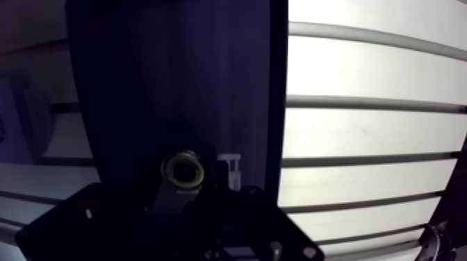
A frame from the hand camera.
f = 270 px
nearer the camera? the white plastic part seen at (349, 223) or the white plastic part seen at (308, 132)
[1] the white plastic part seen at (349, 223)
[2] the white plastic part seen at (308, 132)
[2]
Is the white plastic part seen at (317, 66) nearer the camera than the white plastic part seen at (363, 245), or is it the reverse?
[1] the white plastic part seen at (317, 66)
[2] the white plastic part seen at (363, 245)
[1]
